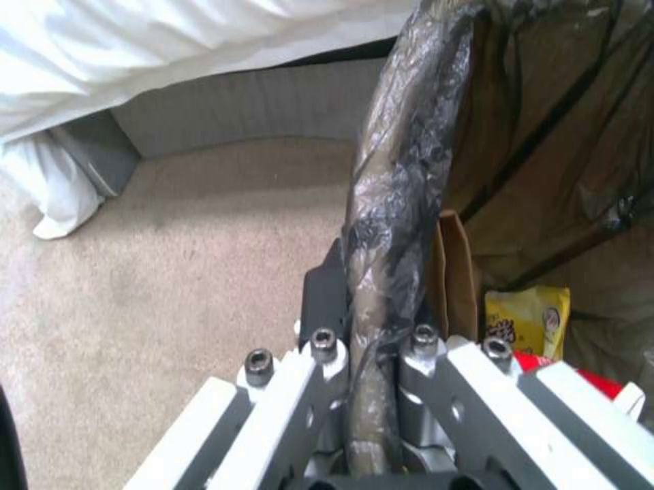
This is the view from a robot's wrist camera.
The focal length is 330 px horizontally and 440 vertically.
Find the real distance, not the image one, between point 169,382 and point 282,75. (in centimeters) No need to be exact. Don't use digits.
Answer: forty-eight centimetres
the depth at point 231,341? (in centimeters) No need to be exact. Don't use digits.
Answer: fifty-eight centimetres
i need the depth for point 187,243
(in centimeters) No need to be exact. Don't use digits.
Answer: sixty-nine centimetres
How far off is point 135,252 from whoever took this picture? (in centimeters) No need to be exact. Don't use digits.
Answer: seventy centimetres
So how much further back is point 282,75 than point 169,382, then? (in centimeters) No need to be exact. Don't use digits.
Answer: ten centimetres
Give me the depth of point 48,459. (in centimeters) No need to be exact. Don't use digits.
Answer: fifty-three centimetres
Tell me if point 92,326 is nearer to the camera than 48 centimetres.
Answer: nope
